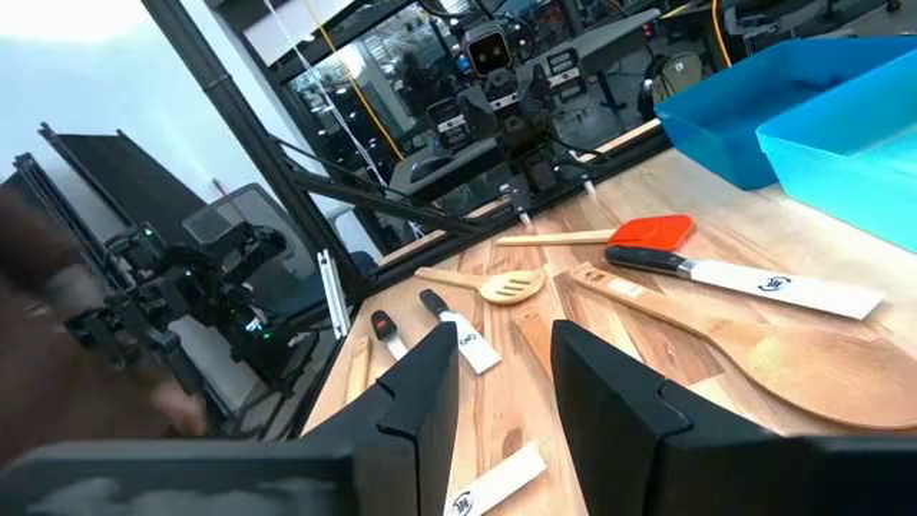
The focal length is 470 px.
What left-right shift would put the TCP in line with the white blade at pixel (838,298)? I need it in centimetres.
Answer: 23.5 to the right
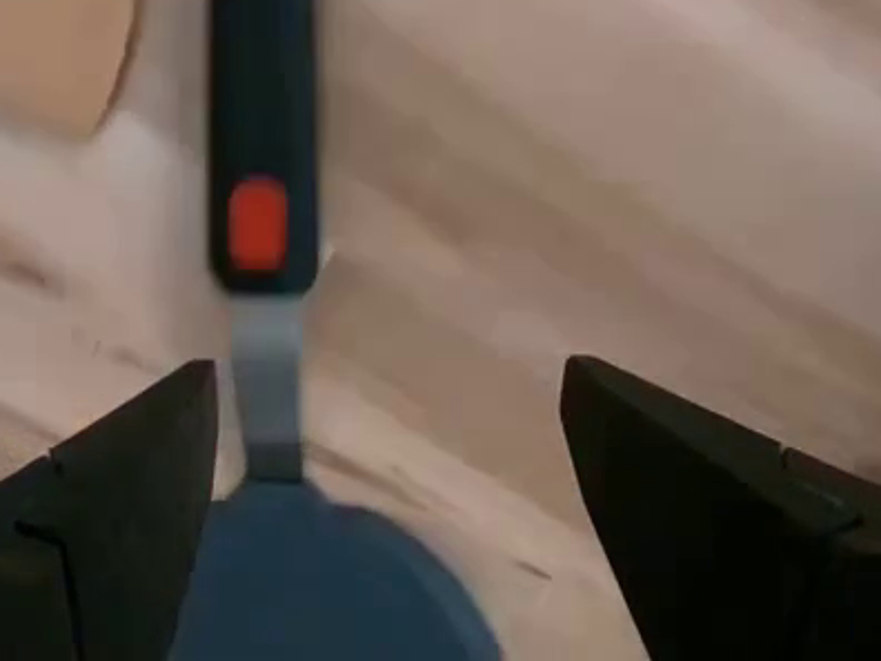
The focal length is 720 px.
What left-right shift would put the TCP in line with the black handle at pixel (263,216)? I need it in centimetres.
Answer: 2.7 to the left
